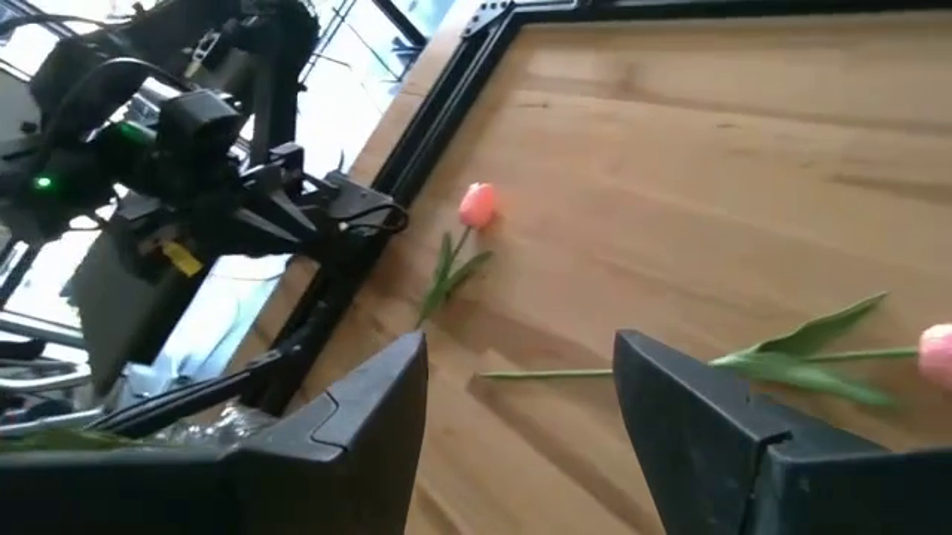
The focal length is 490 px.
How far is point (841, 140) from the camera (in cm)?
33.1
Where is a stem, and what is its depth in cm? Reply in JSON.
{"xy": [900, 351], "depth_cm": 26.7}
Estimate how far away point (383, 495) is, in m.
0.071
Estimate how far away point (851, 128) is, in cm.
33.0
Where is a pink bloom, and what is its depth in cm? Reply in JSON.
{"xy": [478, 205], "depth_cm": 48.9}
